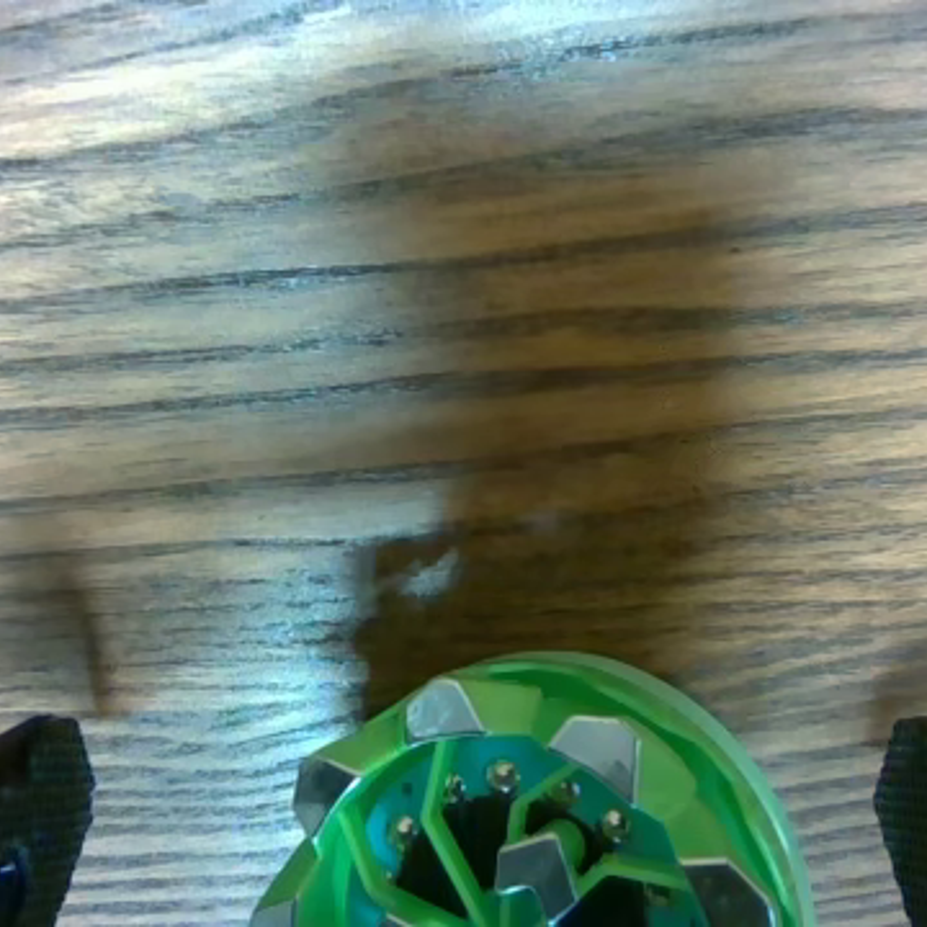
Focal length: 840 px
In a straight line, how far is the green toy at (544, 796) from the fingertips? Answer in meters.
0.022 meters.
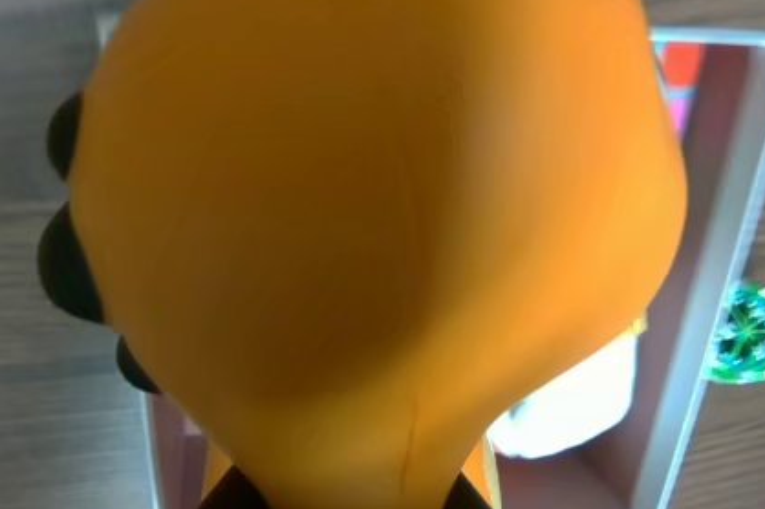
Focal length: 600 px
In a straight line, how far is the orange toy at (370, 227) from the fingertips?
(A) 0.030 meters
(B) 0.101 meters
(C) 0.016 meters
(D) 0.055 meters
D
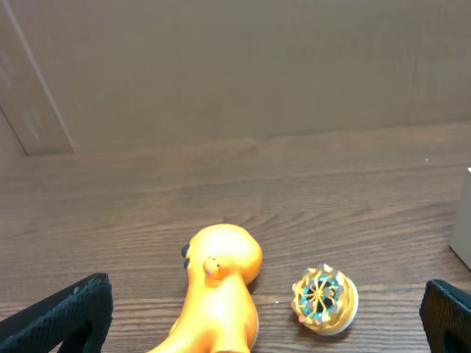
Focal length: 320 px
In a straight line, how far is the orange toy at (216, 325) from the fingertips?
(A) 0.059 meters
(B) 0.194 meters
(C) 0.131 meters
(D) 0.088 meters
C
